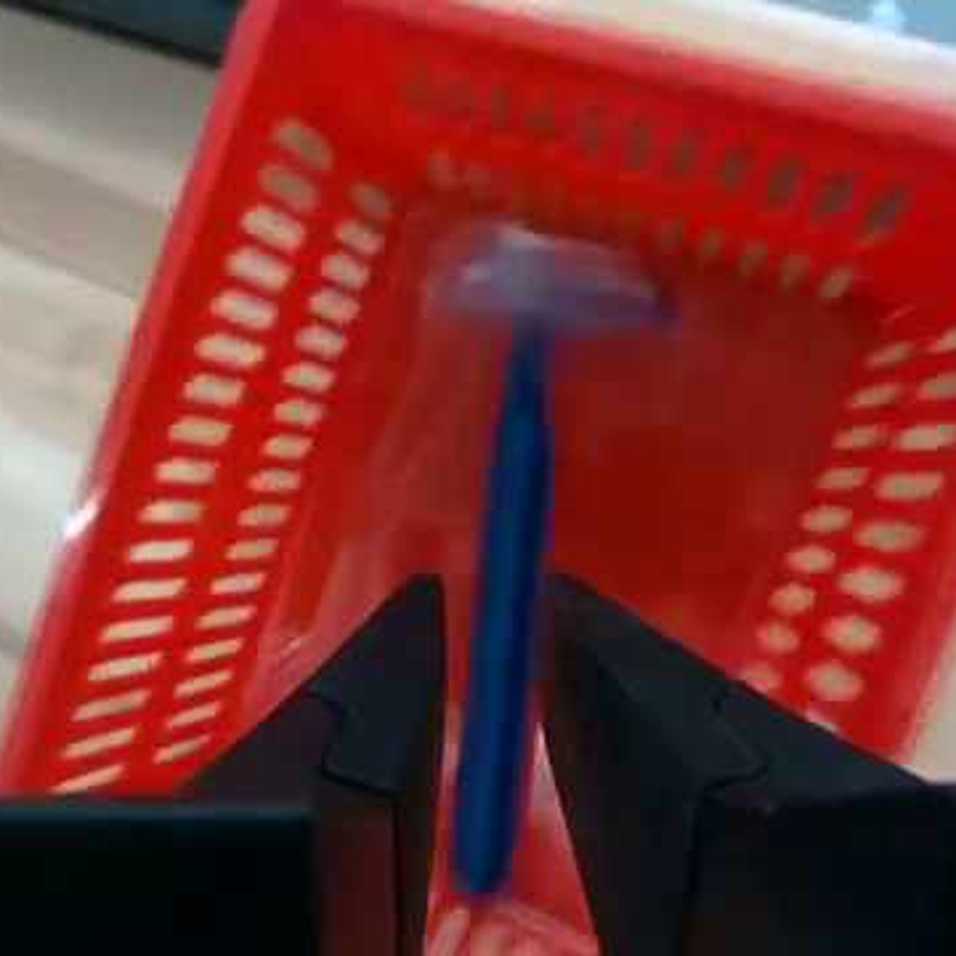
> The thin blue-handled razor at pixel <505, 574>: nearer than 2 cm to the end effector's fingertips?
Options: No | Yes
No
